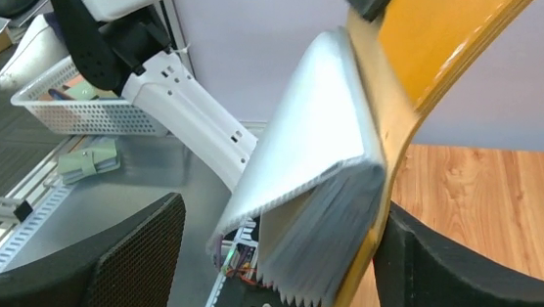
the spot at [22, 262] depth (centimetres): 65.1
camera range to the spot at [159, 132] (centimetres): 84.1
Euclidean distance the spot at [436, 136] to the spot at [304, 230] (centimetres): 69.5
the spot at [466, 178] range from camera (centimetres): 65.2
